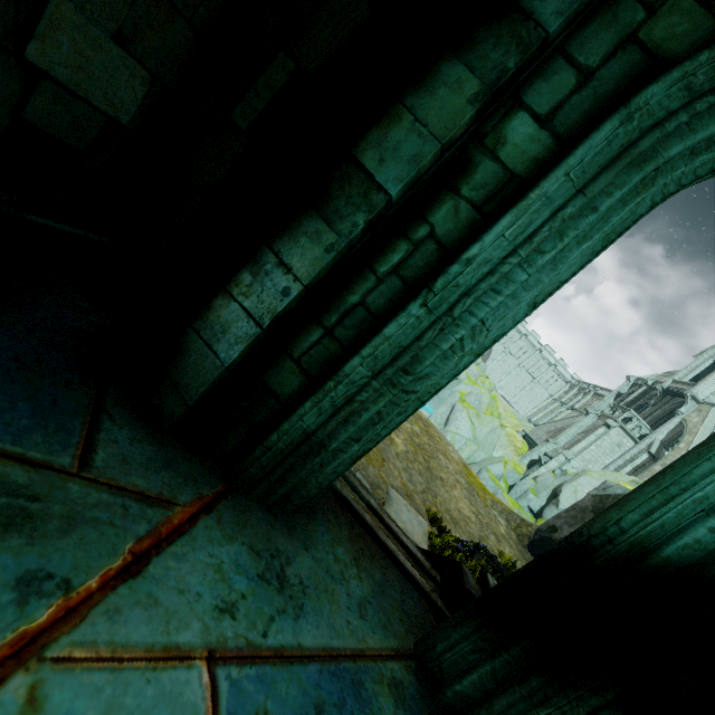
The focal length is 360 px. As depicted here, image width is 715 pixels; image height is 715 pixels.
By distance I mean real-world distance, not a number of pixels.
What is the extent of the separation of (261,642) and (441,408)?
37690 millimetres

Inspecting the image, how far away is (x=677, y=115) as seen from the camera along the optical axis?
5.81 feet

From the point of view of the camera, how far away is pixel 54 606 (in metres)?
1.28

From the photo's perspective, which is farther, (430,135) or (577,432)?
(577,432)

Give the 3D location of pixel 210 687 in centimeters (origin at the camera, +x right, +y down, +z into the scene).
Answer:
(-60, 135, 146)

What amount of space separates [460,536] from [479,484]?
5.88 meters

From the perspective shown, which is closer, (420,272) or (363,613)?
(420,272)

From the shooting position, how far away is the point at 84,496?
1.62 metres

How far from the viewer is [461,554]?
6.65 metres

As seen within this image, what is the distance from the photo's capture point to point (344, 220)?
1.98 metres

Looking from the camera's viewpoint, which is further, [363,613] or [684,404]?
[684,404]

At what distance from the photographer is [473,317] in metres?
2.15

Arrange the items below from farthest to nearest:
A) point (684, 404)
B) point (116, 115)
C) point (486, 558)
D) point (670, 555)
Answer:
point (684, 404) > point (486, 558) > point (116, 115) > point (670, 555)

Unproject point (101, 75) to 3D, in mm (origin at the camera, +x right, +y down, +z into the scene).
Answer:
(-1740, -1914, 2426)

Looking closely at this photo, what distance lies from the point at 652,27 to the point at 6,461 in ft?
11.7

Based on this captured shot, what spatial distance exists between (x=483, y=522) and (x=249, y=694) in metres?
10.3

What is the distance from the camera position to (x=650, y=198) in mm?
2053

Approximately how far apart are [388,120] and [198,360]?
5.74 ft

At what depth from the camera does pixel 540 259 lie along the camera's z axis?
2057 millimetres

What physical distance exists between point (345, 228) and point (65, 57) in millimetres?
2108

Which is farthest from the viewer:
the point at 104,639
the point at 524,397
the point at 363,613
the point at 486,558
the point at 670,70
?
the point at 524,397

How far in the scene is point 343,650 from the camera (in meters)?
2.11

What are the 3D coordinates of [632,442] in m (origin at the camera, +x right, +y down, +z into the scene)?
(23.83, 7.40, 30.94)
